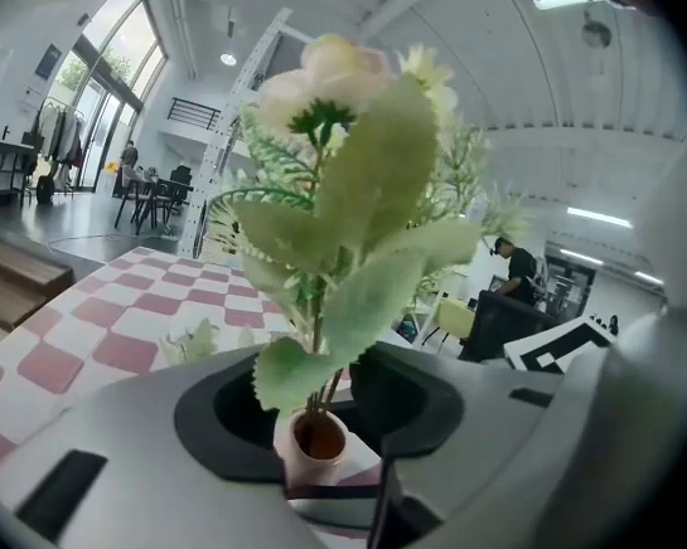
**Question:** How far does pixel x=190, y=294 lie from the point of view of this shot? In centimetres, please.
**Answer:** 35.3 centimetres

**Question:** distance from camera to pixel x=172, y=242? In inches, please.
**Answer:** 66.9 inches

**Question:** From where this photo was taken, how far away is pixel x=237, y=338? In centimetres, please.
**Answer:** 30.4 centimetres

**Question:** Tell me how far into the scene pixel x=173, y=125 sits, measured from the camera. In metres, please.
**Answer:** 3.103 metres

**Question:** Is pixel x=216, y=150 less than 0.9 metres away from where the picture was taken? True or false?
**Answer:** True

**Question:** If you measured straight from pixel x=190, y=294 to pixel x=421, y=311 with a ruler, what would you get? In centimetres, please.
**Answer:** 181.1 centimetres

